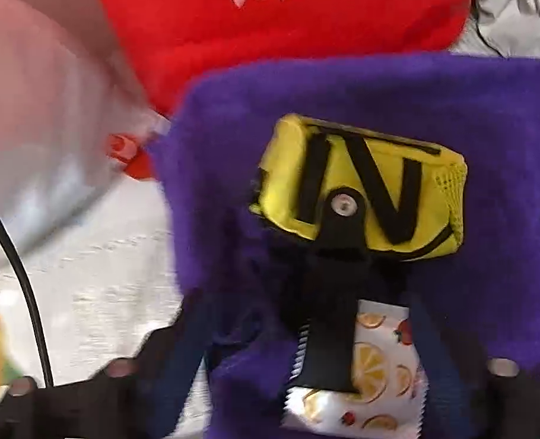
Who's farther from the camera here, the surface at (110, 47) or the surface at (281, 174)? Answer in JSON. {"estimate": "surface at (110, 47)"}
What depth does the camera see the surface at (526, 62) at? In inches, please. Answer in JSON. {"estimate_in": 7.5}
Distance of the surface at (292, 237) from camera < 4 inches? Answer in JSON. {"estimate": false}
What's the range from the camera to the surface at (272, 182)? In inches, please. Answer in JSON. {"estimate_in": 6.4}
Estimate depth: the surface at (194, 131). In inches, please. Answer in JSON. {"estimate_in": 7.1}
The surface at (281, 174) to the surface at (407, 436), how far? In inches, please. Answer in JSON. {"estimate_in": 5.3}
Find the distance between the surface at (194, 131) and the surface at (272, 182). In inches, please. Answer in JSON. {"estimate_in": 2.1}
